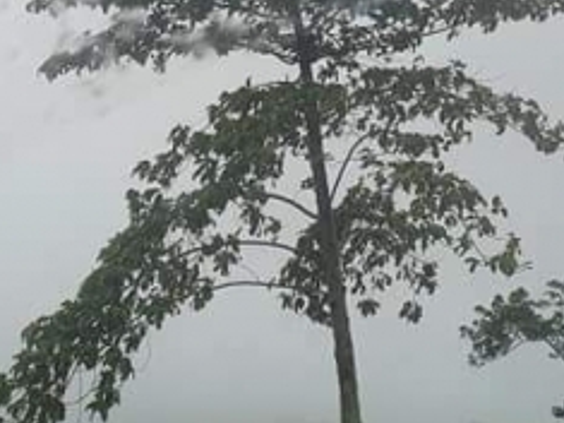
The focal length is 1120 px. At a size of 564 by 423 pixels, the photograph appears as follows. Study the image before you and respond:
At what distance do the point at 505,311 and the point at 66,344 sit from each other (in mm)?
23093

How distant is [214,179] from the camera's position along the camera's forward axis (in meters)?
12.7

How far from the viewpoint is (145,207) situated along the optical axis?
13291 millimetres

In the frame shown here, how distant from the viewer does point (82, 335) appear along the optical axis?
40.1 feet

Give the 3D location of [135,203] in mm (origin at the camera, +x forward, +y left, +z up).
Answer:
(13377, 1753, 120)

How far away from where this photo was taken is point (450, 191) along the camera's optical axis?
1255cm

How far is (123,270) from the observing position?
12.4m

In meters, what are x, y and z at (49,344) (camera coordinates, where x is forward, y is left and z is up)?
(11.99, 2.47, -1.38)

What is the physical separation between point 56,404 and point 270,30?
5275 millimetres

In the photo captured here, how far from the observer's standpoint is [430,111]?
13.3 meters

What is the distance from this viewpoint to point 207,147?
12742 mm

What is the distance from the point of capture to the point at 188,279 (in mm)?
13295

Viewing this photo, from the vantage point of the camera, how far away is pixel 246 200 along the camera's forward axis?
1369cm

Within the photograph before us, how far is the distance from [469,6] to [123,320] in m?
5.58

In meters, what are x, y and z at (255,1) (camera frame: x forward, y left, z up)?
(13.97, 0.34, 2.67)
